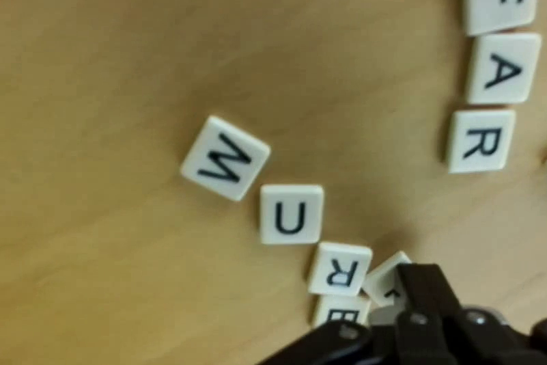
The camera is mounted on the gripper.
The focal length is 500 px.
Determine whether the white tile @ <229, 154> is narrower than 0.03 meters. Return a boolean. True
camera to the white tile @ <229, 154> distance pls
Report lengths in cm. 13.4 centimeters.
